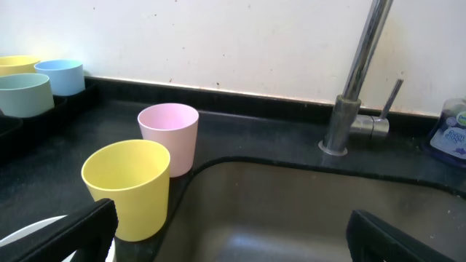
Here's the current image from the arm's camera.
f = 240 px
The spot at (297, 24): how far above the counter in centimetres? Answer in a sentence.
Its height is 17.8 cm.

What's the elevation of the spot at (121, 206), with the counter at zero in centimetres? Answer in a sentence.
Its height is 6.1 cm.

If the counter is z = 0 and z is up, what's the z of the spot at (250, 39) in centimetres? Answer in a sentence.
It's 14.7 cm up.

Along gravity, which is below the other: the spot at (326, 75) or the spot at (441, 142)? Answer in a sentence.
It's the spot at (441, 142).

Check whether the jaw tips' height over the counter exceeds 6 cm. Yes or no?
yes

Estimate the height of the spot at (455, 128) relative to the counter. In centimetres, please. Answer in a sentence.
It's 5.8 cm up.

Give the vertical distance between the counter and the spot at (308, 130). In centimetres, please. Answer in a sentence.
Its height is 0.0 cm.

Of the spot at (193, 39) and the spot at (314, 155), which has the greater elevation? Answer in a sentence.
The spot at (193, 39) is higher.

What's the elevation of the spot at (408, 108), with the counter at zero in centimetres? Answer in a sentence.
It's 4.9 cm up.

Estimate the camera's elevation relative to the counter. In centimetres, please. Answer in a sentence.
The camera is at 23.0 cm.

